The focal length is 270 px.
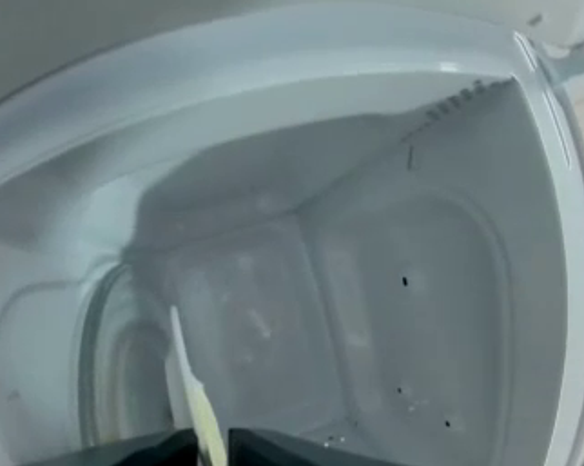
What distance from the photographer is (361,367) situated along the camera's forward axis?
0.27m

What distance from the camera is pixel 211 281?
30.9 cm

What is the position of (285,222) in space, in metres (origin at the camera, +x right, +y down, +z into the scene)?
(-0.007, -0.013, 0.333)

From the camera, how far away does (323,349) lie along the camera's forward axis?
1.052ft

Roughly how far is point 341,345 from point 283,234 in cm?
14.5

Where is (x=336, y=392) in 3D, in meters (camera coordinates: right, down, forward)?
(0.066, 0.198, 0.316)

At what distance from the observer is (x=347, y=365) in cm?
29.5

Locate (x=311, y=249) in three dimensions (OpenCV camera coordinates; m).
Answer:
(0.022, 0.018, 0.320)

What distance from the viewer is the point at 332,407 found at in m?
0.31

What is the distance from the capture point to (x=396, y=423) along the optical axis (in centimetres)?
22.5

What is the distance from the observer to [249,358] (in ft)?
1.00

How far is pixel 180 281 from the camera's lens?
0.983 ft

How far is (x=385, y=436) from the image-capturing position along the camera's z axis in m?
0.24
